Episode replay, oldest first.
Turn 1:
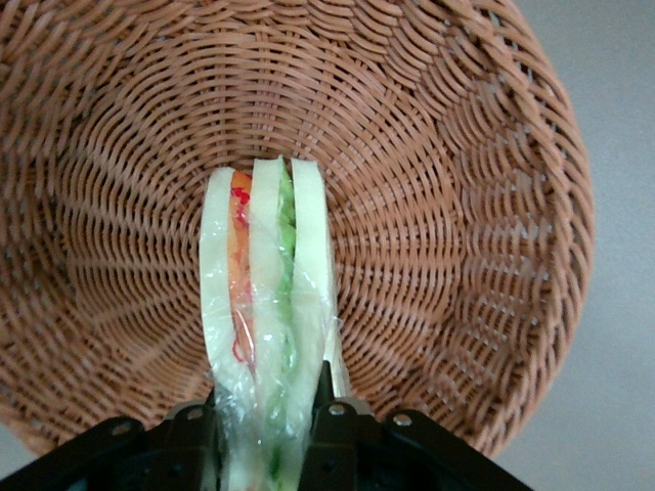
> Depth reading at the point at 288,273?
roughly 5.5 inches
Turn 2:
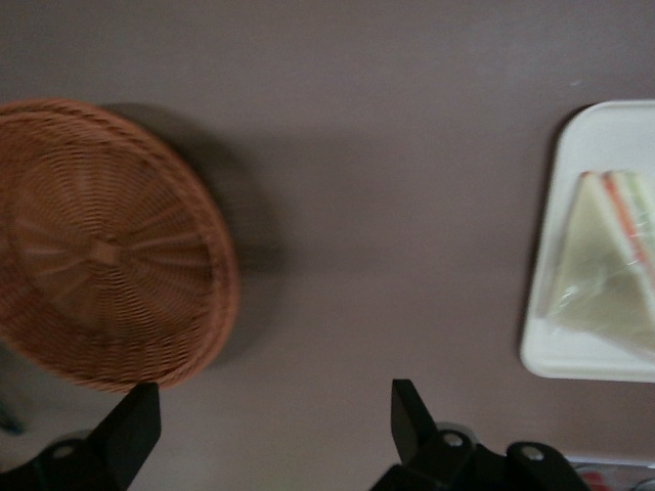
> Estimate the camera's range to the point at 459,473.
roughly 3.6 inches
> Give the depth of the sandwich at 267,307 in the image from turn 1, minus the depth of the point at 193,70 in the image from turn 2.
-8.3 inches
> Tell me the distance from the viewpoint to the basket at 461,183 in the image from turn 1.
roughly 7.7 inches
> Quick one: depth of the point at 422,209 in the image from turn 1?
roughly 7.8 inches
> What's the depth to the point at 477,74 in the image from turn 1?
roughly 6.0 inches
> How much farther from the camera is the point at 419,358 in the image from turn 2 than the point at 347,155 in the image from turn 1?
9.2 inches
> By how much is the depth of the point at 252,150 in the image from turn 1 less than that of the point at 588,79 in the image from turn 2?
4.7 inches
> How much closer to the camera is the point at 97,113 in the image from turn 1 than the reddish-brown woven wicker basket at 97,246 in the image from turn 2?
8.3 inches
